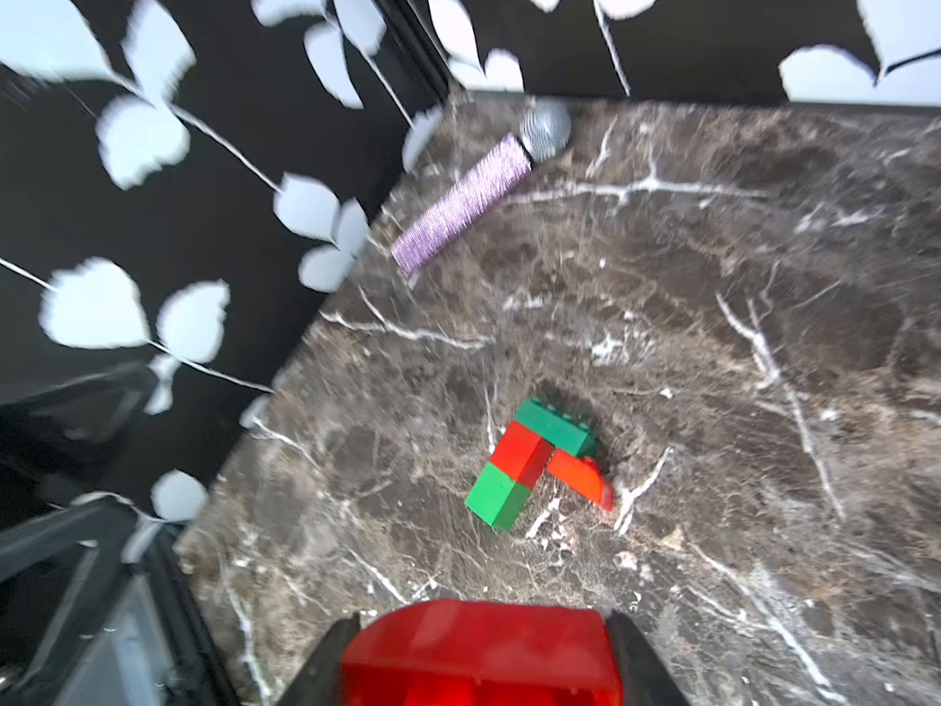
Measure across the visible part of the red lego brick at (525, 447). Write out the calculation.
Physical size: about 3.9 cm
Edge pixels: (509, 476), (535, 432)
Size in pixels = sqrt((535 - 509)^2 + (476 - 432)^2) = 51 px
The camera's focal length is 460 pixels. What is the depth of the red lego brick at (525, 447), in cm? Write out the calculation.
Distance from the camera = focal length * physical size / size in pixels = 460 * 3.9 / 51 = 35.2 cm
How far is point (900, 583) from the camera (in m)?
0.26
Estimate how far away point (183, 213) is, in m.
0.54
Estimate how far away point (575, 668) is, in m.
0.08
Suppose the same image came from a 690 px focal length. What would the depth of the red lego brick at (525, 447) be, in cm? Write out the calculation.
Distance from the camera = focal length * physical size / size in pixels = 690 * 3.9 / 51 = 52.8 cm
